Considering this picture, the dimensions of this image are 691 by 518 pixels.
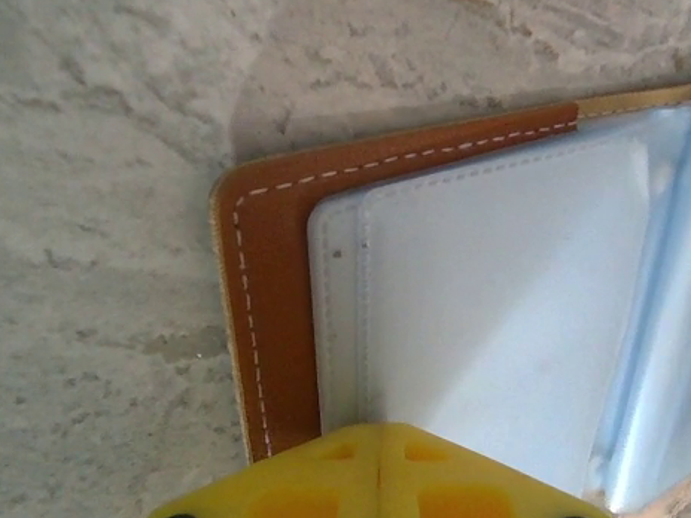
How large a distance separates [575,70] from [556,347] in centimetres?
4.8

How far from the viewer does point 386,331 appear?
0.083 m

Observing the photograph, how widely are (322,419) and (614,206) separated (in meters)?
0.058

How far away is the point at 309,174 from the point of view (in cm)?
7.1

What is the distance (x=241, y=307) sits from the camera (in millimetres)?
74

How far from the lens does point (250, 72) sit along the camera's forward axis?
6.7cm

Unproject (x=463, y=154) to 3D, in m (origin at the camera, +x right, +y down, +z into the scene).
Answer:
(0.016, -0.015, 0.080)

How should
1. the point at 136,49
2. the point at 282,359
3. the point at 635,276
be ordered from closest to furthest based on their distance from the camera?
the point at 136,49 → the point at 282,359 → the point at 635,276

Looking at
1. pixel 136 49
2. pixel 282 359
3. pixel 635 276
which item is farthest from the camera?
pixel 635 276

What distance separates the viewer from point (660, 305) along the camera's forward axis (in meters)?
0.113

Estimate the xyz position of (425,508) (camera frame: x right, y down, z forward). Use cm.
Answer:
(1.0, 3.0, 7.1)

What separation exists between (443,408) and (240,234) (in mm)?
47

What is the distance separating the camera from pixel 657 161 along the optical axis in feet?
0.322

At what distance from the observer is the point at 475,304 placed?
0.089m

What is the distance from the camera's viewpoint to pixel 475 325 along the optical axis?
9.1cm

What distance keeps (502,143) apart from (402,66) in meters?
0.019

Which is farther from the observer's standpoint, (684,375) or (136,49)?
(684,375)

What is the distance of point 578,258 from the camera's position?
9.6 cm

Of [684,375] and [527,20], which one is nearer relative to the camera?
[527,20]

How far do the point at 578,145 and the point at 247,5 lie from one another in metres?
0.052

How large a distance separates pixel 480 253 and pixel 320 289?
0.98 inches

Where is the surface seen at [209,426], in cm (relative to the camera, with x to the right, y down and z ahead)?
(-2.0, 2.5, 8.8)
